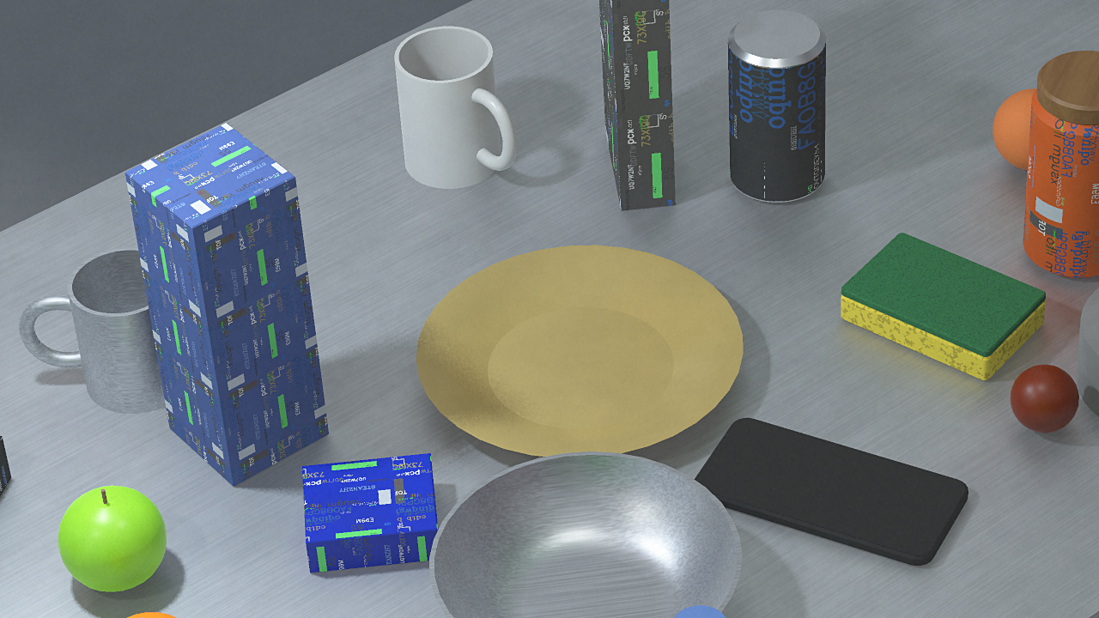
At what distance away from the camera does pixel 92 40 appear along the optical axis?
376.3 cm

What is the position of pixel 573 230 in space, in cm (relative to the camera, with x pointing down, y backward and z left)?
(-5.4, -212.0, -1.6)

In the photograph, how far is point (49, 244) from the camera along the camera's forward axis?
2138 millimetres

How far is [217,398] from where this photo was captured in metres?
1.893

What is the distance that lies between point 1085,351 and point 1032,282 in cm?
12.5

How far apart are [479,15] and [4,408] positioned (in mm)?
524

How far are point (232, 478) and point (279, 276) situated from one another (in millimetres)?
144

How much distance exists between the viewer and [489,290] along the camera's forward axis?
2.051 m

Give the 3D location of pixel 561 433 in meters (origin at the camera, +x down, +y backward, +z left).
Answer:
(0.079, -1.951, -0.007)

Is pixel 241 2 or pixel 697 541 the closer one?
pixel 697 541

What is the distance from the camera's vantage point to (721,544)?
1.831 meters

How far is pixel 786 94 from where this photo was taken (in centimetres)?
206.8

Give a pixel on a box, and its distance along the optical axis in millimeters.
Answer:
(229,301), 1855 millimeters

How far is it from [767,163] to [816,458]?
0.269 meters

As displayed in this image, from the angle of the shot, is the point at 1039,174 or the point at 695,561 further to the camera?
the point at 1039,174

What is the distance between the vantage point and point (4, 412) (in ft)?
6.576

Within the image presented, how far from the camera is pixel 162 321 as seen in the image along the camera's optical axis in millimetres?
1909
